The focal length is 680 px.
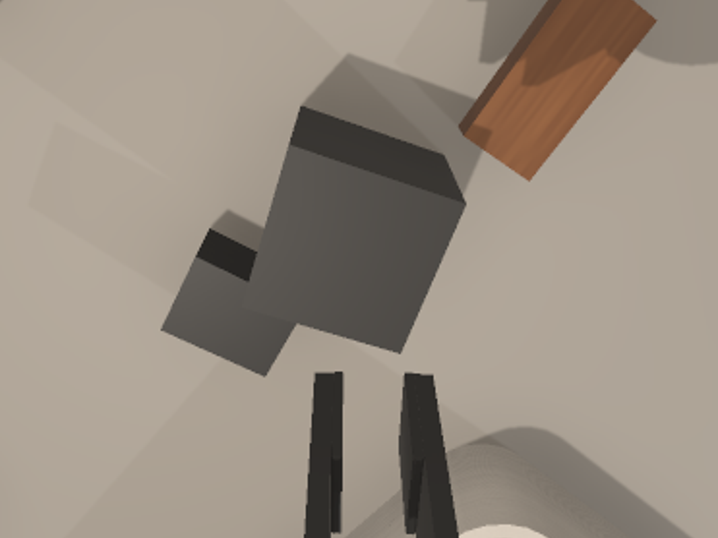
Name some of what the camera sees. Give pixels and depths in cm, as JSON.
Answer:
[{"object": "cube", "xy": [353, 233], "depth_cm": 20.2}, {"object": "block", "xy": [221, 312], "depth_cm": 24.1}]

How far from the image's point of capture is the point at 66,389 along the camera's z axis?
0.938 ft

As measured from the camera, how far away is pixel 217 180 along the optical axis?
0.250 m

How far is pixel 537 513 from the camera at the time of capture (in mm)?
269

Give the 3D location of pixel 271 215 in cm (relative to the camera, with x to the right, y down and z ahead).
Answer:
(-2.5, -1.5, 20.0)

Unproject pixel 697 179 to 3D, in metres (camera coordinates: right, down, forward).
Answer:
(0.121, -0.032, 0.252)

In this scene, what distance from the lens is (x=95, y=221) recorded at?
10.06 inches

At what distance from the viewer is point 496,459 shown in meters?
0.292

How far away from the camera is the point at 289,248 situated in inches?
8.02

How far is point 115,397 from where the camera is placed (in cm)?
28.8

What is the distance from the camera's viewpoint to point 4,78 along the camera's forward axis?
0.235 metres
